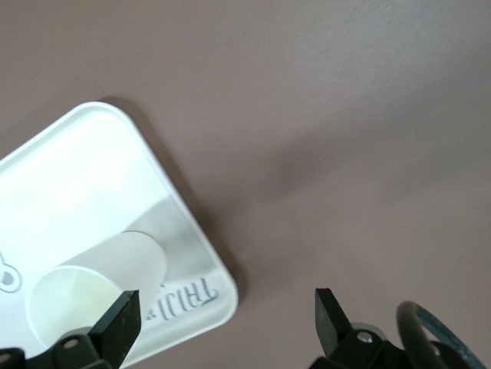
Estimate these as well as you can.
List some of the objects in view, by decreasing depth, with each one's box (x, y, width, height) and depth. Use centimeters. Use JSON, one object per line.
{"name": "white tray", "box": [0, 102, 238, 265], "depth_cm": 25.4}
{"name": "white cup", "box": [26, 231, 140, 116], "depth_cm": 22.4}

